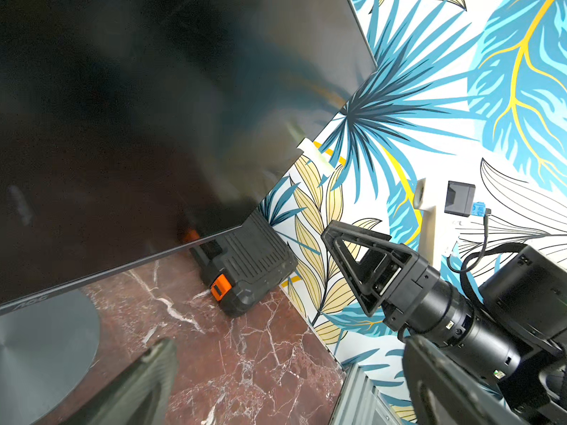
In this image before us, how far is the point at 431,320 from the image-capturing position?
225 millimetres

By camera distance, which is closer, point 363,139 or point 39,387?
point 39,387

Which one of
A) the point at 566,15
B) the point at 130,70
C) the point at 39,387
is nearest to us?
the point at 130,70

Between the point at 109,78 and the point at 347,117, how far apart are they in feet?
1.903

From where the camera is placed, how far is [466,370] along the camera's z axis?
22.6 centimetres

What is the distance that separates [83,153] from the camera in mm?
153

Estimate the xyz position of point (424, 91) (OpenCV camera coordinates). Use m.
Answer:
(0.317, -0.254, 0.526)

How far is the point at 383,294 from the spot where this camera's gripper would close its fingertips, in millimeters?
136

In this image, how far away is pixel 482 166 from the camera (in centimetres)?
48.8

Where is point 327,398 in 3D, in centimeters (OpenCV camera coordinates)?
(10.6, 41.7, 56.9)

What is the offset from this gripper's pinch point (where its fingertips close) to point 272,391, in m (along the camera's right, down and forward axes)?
(-0.025, 0.301, 0.405)

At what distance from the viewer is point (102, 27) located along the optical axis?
0.366ft

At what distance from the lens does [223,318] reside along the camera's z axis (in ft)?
1.780

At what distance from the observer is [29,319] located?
0.344m

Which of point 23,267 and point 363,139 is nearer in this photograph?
point 23,267

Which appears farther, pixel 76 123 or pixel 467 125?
pixel 467 125

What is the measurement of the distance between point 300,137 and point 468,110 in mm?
402

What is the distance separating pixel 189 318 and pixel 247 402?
18.8cm

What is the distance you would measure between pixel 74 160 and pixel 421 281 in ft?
0.892

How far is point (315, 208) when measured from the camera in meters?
0.700

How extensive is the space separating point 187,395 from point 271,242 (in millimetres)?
389

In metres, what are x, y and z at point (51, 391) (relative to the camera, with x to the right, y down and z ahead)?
(-0.299, 0.216, 0.316)

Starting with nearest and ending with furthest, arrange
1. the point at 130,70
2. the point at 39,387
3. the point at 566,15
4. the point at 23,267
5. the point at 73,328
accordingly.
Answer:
the point at 130,70 → the point at 23,267 → the point at 39,387 → the point at 73,328 → the point at 566,15

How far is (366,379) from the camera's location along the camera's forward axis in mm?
679

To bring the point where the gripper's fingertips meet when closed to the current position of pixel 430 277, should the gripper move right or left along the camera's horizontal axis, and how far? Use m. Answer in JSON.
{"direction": "right", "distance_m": 0.125}

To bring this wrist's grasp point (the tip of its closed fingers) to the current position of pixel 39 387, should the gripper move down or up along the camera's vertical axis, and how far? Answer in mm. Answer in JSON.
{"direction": "down", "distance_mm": 159}

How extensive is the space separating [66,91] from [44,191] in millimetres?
72
